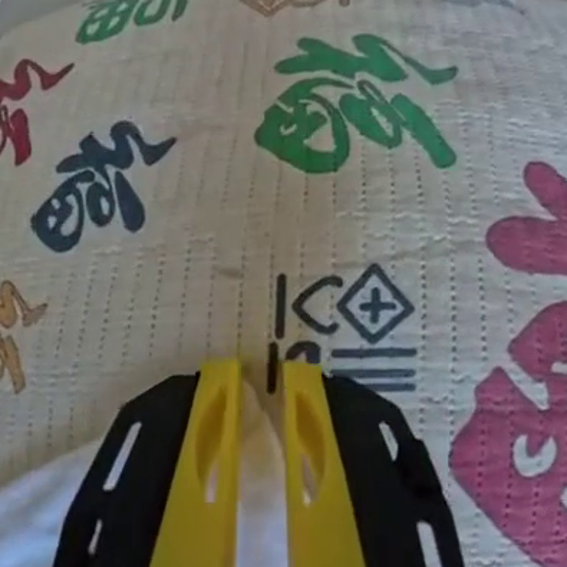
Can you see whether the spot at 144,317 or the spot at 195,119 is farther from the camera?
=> The spot at 195,119.
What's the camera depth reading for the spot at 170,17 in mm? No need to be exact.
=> Approx. 227 mm.
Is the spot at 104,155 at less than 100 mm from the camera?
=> No.
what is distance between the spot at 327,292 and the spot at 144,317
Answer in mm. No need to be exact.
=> Approx. 78 mm.
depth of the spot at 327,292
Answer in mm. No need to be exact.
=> Approx. 160 mm.
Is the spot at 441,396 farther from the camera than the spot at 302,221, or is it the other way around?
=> The spot at 302,221.
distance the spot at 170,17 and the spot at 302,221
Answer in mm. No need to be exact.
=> Approx. 174 mm.
